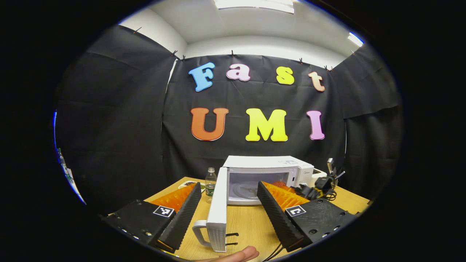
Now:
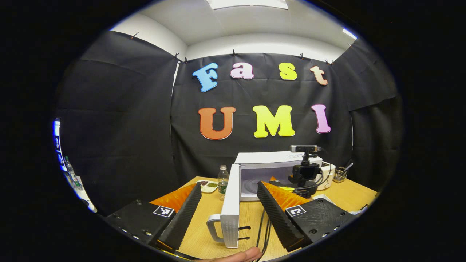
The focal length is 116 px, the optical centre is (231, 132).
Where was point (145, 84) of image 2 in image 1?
[141, 80]
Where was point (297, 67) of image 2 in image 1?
[295, 71]
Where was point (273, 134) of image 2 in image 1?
[265, 138]
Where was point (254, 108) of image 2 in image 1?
[247, 111]
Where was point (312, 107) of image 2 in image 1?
[307, 113]
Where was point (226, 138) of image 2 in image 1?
[217, 140]
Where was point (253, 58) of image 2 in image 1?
[252, 60]
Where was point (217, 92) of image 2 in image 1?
[211, 92]
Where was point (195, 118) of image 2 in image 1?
[187, 117]
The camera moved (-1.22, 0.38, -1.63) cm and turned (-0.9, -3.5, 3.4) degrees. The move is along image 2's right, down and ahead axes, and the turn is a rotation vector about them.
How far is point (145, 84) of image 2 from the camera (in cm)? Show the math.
In image 1: (141, 80)
Lens distortion: too large to triangulate
Depth ≈ 63.4 cm
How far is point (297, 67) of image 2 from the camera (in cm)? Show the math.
In image 1: (295, 71)
Lens distortion: too large to triangulate
Depth ≈ 88.1 cm
